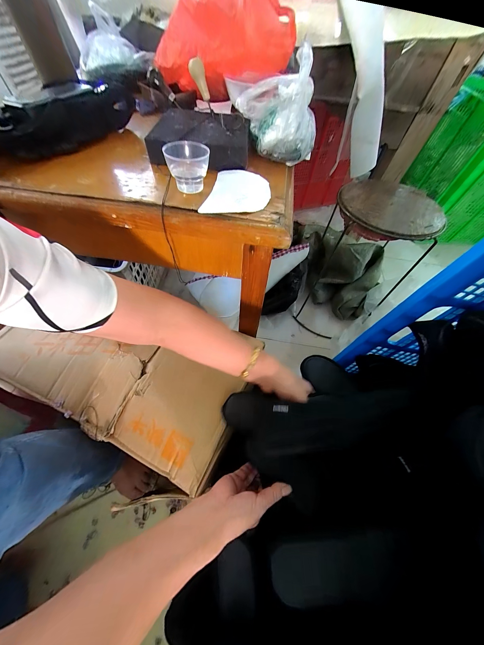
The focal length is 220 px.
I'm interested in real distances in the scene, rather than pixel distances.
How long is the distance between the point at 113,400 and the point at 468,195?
1592 millimetres

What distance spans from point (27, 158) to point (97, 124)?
142 millimetres

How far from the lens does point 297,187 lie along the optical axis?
45.78 inches

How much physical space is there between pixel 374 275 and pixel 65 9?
115.6 centimetres

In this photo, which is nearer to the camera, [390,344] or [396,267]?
[390,344]

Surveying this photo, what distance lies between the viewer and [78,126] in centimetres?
35.9

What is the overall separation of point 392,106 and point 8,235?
957 millimetres

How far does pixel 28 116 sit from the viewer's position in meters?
0.326

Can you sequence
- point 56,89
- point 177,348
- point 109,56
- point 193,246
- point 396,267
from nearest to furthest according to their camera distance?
point 193,246 → point 177,348 → point 56,89 → point 109,56 → point 396,267

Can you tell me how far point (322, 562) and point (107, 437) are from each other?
0.392 metres

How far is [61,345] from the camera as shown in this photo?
0.459 metres

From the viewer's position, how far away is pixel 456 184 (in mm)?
943

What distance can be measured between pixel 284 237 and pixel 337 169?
111.7 cm

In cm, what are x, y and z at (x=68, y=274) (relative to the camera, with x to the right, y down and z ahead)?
(-17.4, -4.9, 21.9)

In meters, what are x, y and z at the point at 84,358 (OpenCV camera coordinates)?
(-0.327, 0.074, 0.452)

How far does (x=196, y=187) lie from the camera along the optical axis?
0.312m

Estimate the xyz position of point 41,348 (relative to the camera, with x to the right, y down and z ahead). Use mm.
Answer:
(-420, 54, 458)

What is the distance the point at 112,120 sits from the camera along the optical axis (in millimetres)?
403

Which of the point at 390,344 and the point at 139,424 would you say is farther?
the point at 390,344

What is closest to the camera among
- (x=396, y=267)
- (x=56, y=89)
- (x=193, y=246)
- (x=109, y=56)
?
(x=193, y=246)

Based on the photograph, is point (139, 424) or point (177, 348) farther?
point (139, 424)

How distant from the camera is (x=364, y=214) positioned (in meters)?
0.551

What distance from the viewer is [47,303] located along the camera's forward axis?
202mm
